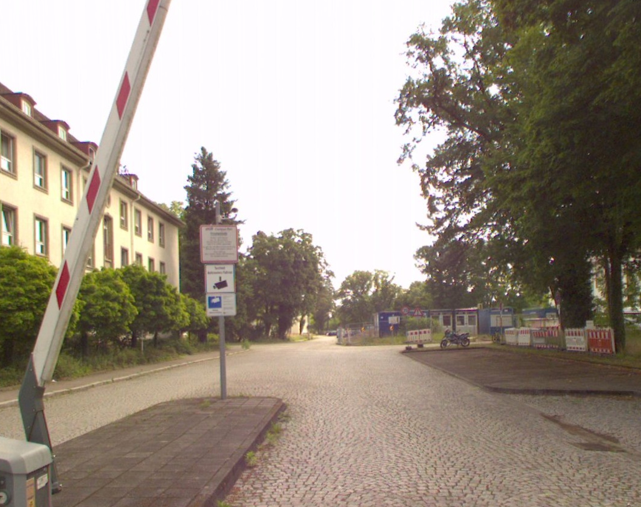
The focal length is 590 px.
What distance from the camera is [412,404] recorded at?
12101mm

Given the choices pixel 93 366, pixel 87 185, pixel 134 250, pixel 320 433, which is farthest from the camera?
pixel 134 250

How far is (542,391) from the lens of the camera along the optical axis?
13938 mm

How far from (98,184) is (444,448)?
19.1ft

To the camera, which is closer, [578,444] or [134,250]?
[578,444]

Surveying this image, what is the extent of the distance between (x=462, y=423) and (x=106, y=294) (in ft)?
64.0

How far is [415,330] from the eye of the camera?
49.7 meters

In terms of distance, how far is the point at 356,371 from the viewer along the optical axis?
2140cm

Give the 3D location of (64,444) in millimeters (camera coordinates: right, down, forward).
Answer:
(-3761, 2774, 8444)

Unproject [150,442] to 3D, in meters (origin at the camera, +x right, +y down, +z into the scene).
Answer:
(-2.17, 2.39, 7.33)

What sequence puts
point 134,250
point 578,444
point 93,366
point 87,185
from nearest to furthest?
point 87,185 → point 578,444 → point 93,366 → point 134,250

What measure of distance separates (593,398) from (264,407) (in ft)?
24.1

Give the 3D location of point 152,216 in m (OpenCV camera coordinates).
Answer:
(-13.88, -2.82, 49.80)

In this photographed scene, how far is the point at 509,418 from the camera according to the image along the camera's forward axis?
10363 mm

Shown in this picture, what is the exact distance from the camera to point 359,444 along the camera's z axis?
25.8ft

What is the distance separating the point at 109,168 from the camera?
3161 mm

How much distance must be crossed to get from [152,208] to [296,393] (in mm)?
38227

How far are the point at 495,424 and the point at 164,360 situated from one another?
26348 millimetres

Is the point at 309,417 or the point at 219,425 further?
the point at 309,417

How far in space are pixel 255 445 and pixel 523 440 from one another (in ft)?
12.6

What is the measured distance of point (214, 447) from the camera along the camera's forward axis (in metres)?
6.82

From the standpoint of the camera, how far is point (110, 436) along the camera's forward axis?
784 cm

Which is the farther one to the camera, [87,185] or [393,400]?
[393,400]
